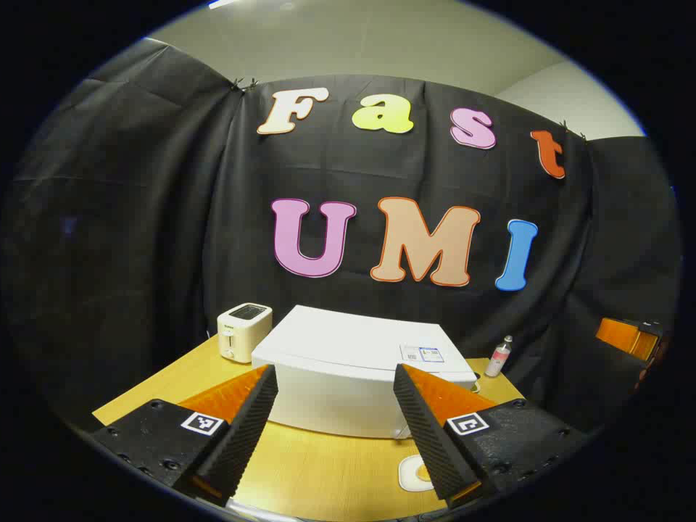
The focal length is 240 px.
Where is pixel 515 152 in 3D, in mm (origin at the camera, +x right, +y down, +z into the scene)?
(648, -473, 618)

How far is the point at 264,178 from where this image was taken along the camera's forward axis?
0.806 metres

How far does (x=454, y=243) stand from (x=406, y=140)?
449 mm

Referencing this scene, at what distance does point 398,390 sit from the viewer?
13.5 cm

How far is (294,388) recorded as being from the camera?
31.7cm

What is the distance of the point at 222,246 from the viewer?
0.819m

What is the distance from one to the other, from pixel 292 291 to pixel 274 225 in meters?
0.285

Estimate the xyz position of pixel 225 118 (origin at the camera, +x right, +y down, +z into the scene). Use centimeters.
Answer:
(-55.6, -76.2, 77.3)

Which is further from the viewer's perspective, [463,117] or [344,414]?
[463,117]

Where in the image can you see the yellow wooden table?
[323, 470]

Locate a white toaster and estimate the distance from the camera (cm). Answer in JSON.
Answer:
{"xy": [243, 331], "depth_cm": 58.9}

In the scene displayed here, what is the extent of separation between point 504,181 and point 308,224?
740 mm

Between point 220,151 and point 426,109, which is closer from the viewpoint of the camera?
point 426,109

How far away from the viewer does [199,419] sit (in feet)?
0.185

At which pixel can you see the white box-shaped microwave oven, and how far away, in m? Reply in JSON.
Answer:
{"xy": [353, 378], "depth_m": 0.310}

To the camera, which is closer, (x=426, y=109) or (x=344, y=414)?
(x=344, y=414)

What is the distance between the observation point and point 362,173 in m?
0.752

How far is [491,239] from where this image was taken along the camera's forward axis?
0.696 meters

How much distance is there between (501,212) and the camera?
67.6 centimetres

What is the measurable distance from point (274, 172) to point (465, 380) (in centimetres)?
91.9
